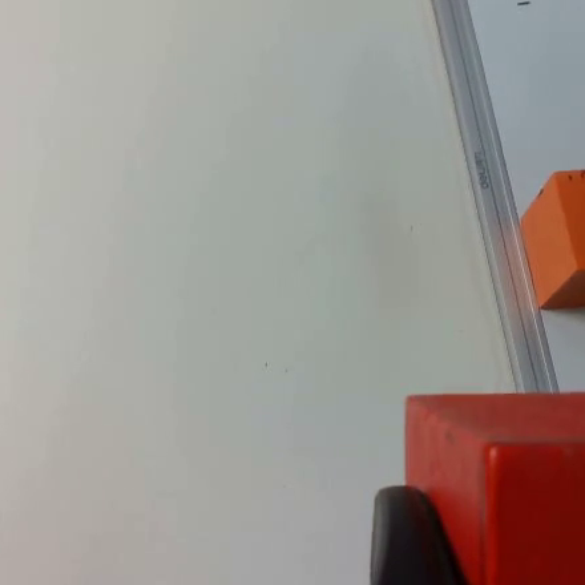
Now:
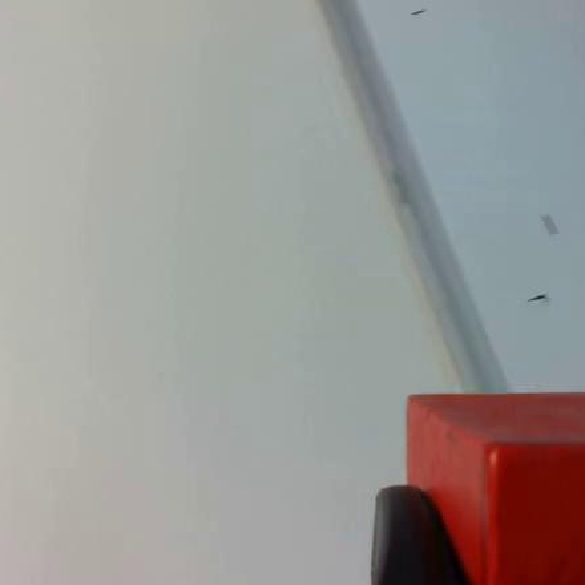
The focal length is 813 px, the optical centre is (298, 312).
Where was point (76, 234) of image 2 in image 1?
[163, 150]
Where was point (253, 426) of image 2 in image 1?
[301, 373]
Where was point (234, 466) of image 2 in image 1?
[276, 408]
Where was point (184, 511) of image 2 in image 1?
[219, 441]
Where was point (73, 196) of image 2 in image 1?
[168, 111]
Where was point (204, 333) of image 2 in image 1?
[270, 273]
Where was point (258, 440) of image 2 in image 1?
[304, 389]
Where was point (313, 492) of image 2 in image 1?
[348, 450]
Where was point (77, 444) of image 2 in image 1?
[127, 354]
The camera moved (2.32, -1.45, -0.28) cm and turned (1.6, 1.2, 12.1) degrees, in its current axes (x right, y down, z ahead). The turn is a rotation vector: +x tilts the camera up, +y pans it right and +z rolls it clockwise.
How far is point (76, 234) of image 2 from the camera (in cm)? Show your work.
In image 1: (163, 150)
Lens distortion: small
Corrected for the turn = (163, 150) rotated by (-1.6, -1.2, -12.1) degrees = (118, 206)
Parallax in x = 118 - 76 = 42 px
Pixels from centre = 118 - 298 = -180 px
Depth = (focal length · move right - pixels from centre · move ahead) / parallax = (813 · 2.32 - (-180) · (-0.28)) / 42 = (1886.16 - 50.4) / 42 = 1835.76 / 42 = 43.7 cm
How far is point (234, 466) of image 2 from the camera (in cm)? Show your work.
In image 1: (276, 408)
Lens distortion: small
Corrected for the turn = (276, 408) rotated by (-1.6, -1.2, -12.1) degrees = (282, 435)
Parallax in x = 282 - 234 = 48 px
Pixels from centre = 282 - 298 = -16 px
Depth = (focal length · move right - pixels from centre · move ahead) / parallax = (813 · 2.32 - (-16) · (-0.28)) / 48 = (1886.16 - 4.48) / 48 = 1881.68 / 48 = 39.2 cm
